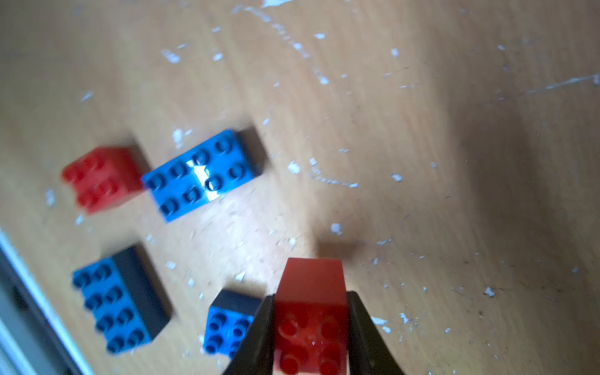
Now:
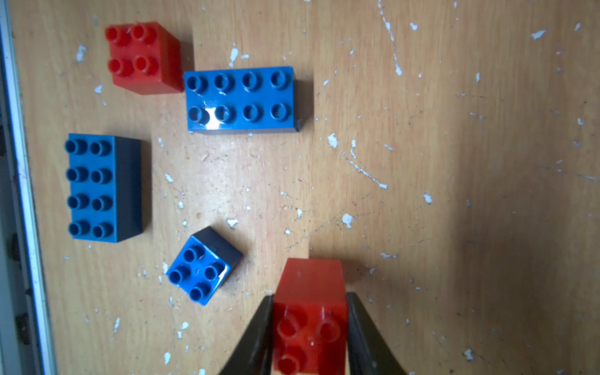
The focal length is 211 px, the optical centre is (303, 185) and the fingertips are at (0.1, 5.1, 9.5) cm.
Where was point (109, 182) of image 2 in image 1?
[122, 296]
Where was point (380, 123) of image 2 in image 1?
[328, 134]
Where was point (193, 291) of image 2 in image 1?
[231, 353]
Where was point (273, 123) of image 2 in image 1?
[235, 183]
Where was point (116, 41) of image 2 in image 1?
[75, 179]
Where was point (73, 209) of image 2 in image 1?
[104, 332]
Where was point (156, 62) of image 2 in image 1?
[114, 180]
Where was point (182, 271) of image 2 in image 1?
[215, 340]
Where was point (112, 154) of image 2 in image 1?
[114, 272]
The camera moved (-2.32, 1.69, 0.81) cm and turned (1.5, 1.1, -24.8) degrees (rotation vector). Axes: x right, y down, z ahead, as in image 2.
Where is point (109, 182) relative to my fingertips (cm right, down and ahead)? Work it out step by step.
Same point in image 1: (122, 296)
Lens distortion: small, but non-square pixels can throw off triangulation
Estimated depth ~ 13.1 cm
Right of the camera ~ -12.2 cm
Down from the camera ~ -0.2 cm
Offset = (right, down, depth) - fingertips = (-12.2, -0.2, 13.1) - (0.1, 5.1, 9.5) = (-12.3, -5.3, 3.6) cm
Between the fingers? no
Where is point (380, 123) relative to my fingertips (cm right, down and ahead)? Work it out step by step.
Same point in image 1: (328, 134)
Lens distortion: small
Without the rotation = (328, 134) rotated by (-1.5, -1.1, 24.8) degrees = (342, 154)
Disparity in x = 342 - 380 = -38 px
Pixels from centre = 342 - 303 = 39 px
Depth = (focal length * move right - pixels from centre * move ahead) / disparity = (211 * (-2.32) - 39 * 0.81) / (-38) = (-489.52 - 31.59) / (-38) = -521.11 / (-38) = 13.7 cm
Right of the camera ~ 5.0 cm
Down from the camera ~ -3.8 cm
Offset = (right, down, depth) - fingertips = (5.0, -3.8, 13.7) - (0.1, 5.1, 9.5) = (4.9, -8.9, 4.2) cm
Between the fingers? no
